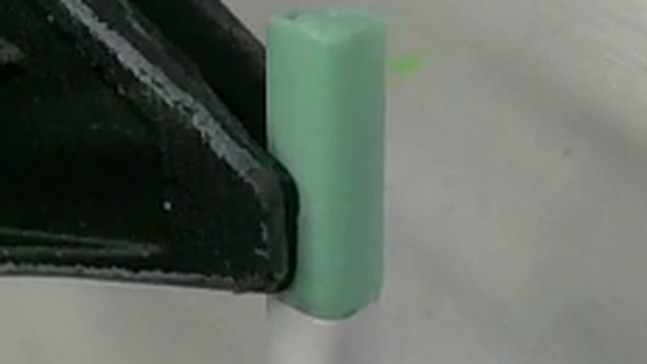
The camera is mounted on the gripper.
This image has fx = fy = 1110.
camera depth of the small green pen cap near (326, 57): 10.2 centimeters
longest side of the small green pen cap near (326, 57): 3.0 centimeters
